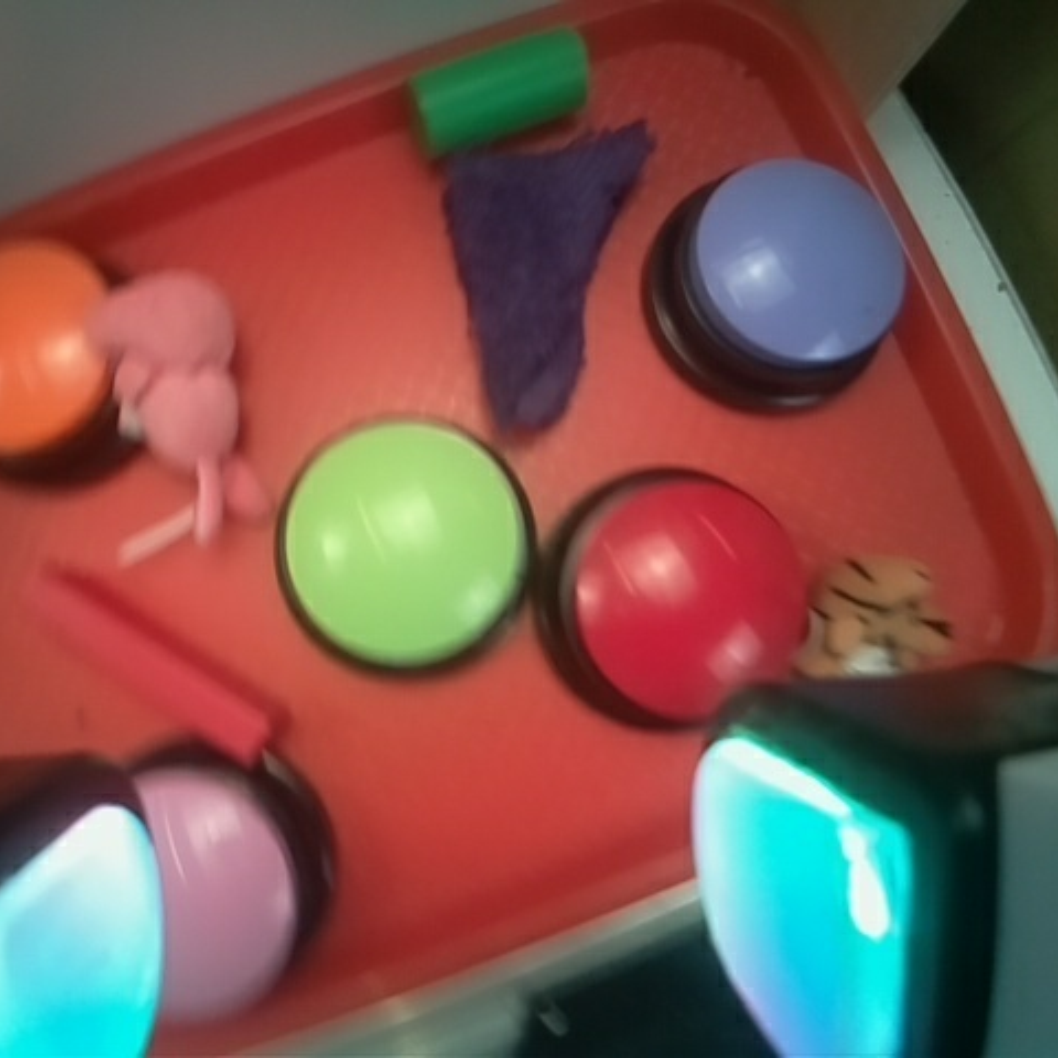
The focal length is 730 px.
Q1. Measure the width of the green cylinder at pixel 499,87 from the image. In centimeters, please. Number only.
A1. 3.0

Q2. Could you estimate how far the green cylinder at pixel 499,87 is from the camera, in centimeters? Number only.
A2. 24.9

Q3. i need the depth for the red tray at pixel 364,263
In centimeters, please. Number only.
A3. 27.0

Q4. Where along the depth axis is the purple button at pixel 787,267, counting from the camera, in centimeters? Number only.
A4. 22.9

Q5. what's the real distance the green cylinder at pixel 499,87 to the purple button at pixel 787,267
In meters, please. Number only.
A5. 0.118

